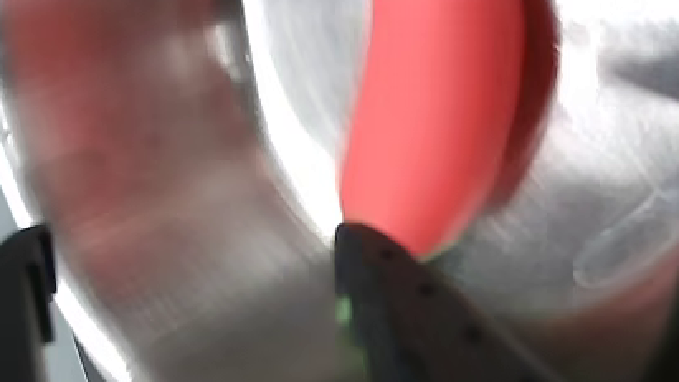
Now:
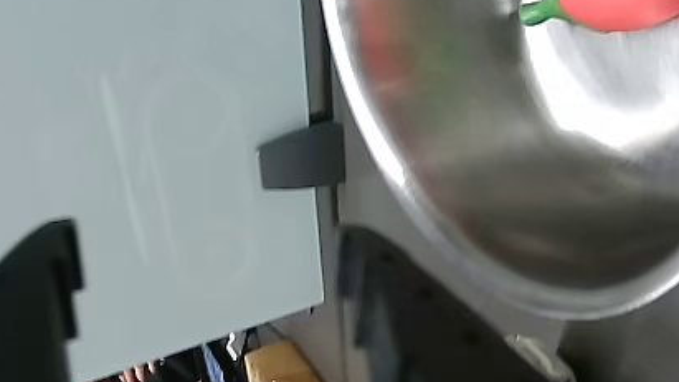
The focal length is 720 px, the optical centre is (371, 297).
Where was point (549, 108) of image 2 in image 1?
[310, 212]
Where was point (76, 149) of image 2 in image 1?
out of view
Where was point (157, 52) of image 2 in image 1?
out of view
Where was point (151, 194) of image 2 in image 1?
out of view
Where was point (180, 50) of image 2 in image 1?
out of view
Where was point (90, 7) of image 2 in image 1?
out of view
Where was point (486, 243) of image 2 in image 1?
out of view
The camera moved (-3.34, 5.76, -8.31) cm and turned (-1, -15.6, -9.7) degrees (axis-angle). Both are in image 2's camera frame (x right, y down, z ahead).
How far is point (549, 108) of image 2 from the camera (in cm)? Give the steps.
Same point in image 1: (310, 212)
Lens distortion: too large to triangulate
Depth by eye ≈ 31.3 cm
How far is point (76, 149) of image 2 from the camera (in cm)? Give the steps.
Same point in image 1: out of view, so can't triangulate
Depth by eye ≈ 46.6 cm
